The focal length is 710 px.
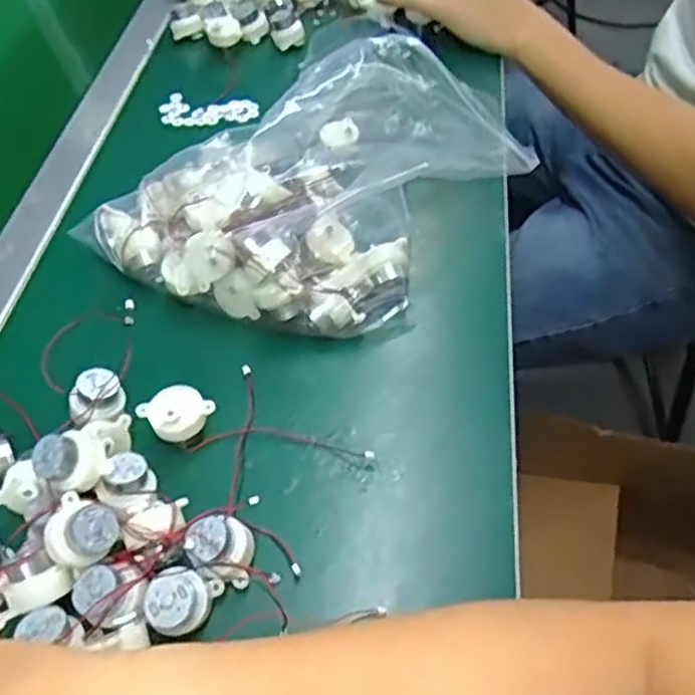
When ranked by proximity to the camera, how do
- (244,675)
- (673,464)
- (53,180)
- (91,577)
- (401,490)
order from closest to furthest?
(244,675) → (91,577) → (401,490) → (53,180) → (673,464)

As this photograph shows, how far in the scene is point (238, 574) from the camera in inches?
14.28

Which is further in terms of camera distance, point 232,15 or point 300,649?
point 232,15

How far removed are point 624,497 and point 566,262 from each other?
36.8 centimetres

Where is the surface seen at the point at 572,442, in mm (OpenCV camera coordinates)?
(287, 121, 899)

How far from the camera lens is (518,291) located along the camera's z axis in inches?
29.67

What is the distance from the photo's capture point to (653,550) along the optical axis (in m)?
0.94

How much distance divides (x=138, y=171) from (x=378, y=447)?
31.6cm

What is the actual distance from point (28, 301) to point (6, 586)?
220 millimetres

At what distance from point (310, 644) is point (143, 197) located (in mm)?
349

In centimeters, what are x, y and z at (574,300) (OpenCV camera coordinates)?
(23.7, -4.9, 73.6)

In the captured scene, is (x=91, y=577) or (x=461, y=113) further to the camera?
(x=461, y=113)

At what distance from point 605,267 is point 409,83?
0.28 m

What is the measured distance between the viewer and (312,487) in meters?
0.41

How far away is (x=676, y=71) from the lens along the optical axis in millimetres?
709

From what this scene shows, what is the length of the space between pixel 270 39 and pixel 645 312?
484 mm

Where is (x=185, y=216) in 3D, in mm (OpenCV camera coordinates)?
(-108, -88, 471)

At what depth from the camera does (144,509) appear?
37.6 centimetres

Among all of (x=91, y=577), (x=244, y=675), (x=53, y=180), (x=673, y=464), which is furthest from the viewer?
(x=673, y=464)

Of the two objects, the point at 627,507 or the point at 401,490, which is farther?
the point at 627,507

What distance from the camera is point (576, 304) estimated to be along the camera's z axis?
73.6cm

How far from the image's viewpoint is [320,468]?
41.8cm

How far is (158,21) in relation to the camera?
28.37 inches
